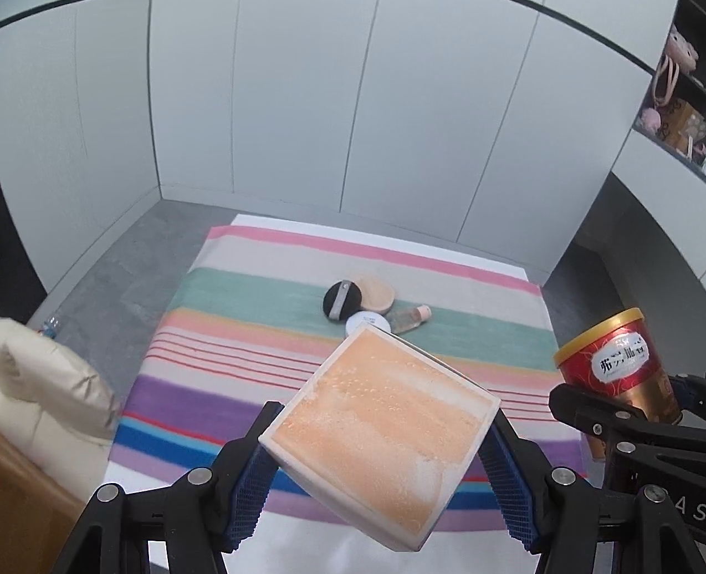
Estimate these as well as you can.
Input: Quick one: depth of pixel column 298, row 132?
A) 1120 mm
B) 2402 mm
C) 5154 mm
D) 11057 mm
Output: A
Input: Distance, pixel column 584, row 184 to pixel column 368, row 171?
A) 374 mm
B) 86 mm
C) 783 mm
D) 179 mm
Output: C
Input: Calculate the distance from pixel column 298, row 132 to pixel column 561, row 226.
A) 1028 mm
B) 2128 mm
Output: A
